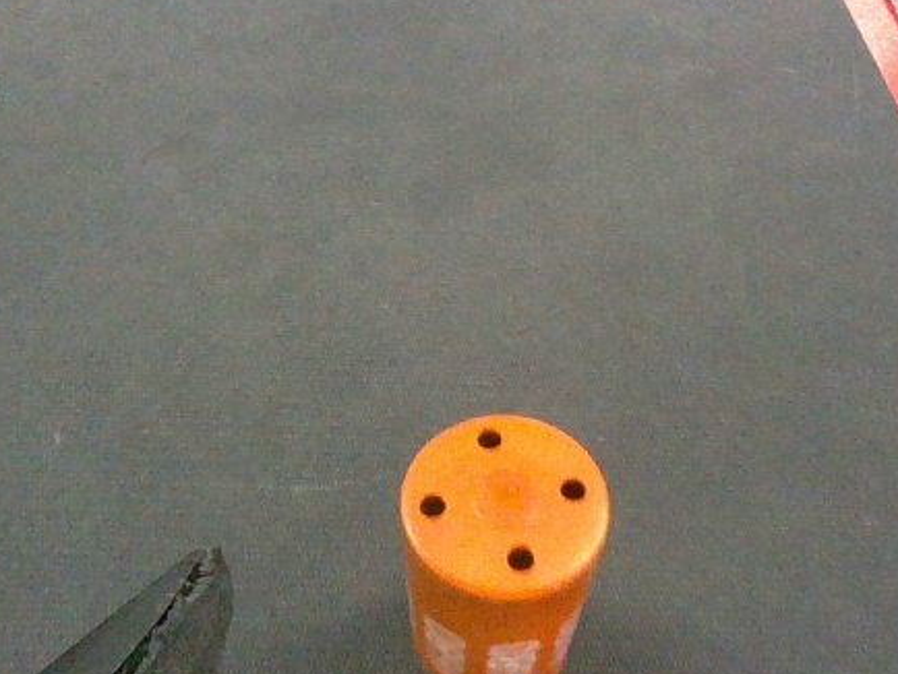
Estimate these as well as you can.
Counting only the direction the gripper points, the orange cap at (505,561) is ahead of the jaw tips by 5.3cm.
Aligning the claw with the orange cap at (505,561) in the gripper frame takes 0.6cm to the left and 4.5cm down.
